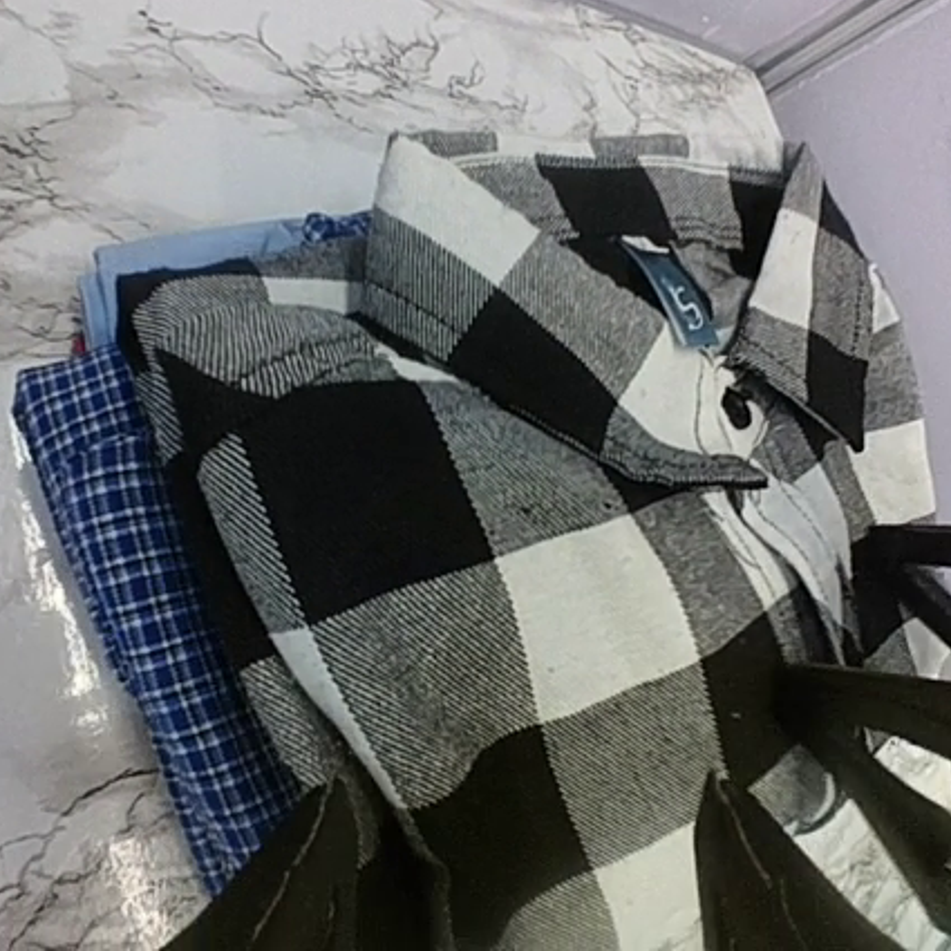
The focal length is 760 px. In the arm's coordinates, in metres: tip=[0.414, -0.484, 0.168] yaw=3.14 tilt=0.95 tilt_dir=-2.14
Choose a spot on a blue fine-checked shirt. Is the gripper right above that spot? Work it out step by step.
Blue fine-checked shirt: at (74, 408)
Going straight down, the gripper lands at: (413, 791)
Offset right in the picture: about -0.060 m
Offset up in the picture: about 0.076 m
Picture right, in the arm's axes = (cos(yaw), sin(yaw)) = (cos(3.14), sin(3.14)) = (-1.000, 0.002)
Picture up, in the arm's axes = (-sin(yaw), cos(yaw)) = (-0.002, -1.000)
Move = offset right * picture right + offset up * picture up = -0.060 * (-1.000, 0.002) + 0.076 * (-0.002, -1.000) = (0.060, -0.076) m
New position = tip + move = (0.414, -0.484) + (0.060, -0.076) = (0.474, -0.560) m
Length of the move = sqrt(0.060^2 + (-0.076)^2) = 0.097 m
Lined up (within 0.02 m)? 0.097 >= 0.02, so no
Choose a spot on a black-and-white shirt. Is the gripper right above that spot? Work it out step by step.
Black-and-white shirt: at (533, 526)
Going straight down, the gripper lands at: (413, 791)
Offset right in the picture: about 0.024 m
Offset up in the picture: about 0.049 m
Picture right, in the arm's axes = (cos(yaw), sin(yaw)) = (cos(3.14), sin(3.14)) = (-1.000, 0.002)
Picture up, in the arm's axes = (-sin(yaw), cos(yaw)) = (-0.002, -1.000)
Move = offset right * picture right + offset up * picture up = 0.024 * (-1.000, 0.002) + 0.049 * (-0.002, -1.000) = (-0.024, -0.049) m
New position = tip + move = (0.414, -0.484) + (-0.024, -0.049) = (0.390, -0.533) m
Length of the move = sqrt((-0.024)^2 + (-0.049)^2) = 0.055 m
Lined up (within 0.02 m)? 0.055 >= 0.02, so no
